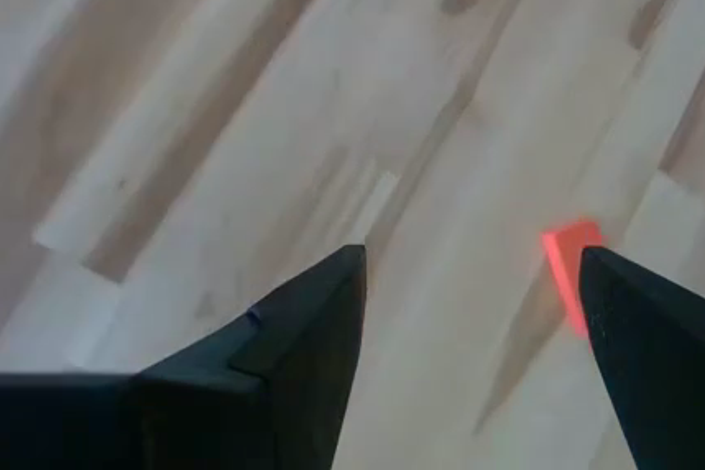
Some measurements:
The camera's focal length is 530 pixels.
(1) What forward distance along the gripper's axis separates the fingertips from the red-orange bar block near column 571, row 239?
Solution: The red-orange bar block near column 571, row 239: 0.169 metres.
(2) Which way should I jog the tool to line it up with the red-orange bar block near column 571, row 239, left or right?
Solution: Right, I think.
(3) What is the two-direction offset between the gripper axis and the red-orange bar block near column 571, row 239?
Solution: Move the gripper 0.065 metres right and 0.075 metres down.
